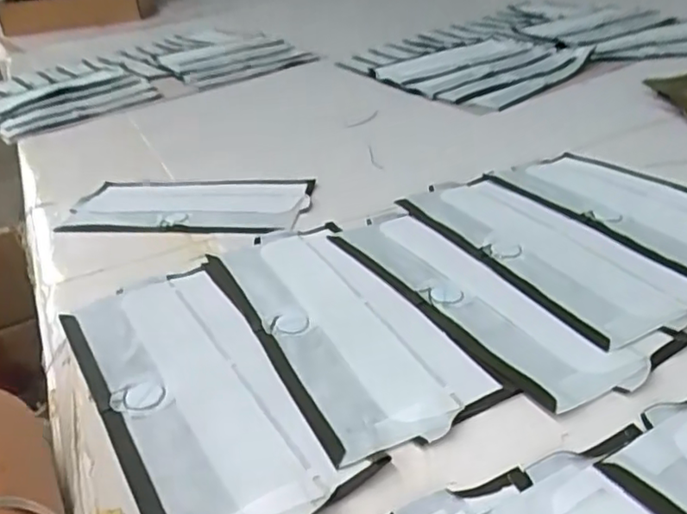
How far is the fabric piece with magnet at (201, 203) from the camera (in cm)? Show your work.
Edges: (72, 206), (311, 206)
Actual size: about 24.3 cm
Size in pixels = 311 - 72 = 239 px
Focal length: about 620 px
Depth = focal length * actual size / size in pixels = 620 * 24.3 / 239 = 63.0 cm
